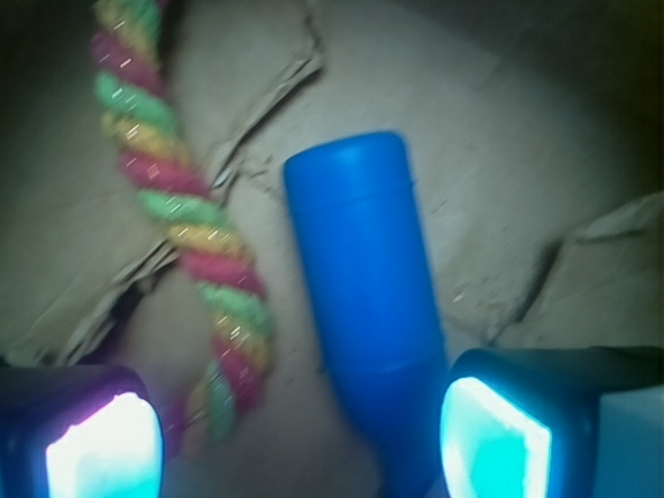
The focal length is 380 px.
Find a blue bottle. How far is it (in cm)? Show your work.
Pixel: (348, 186)
Edge pixels: (320, 341), (437, 318)
Size in the image = sqrt((437 - 320)**2 + (341 - 318)**2) = 119 px
Physical size ~ 3.1 cm
Distance from the camera = focal length * physical size / size in the image = 380 * 3.1 / 119 = 9.9 cm
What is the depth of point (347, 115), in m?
0.119
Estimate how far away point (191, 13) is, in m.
0.119
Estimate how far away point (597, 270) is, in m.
0.110
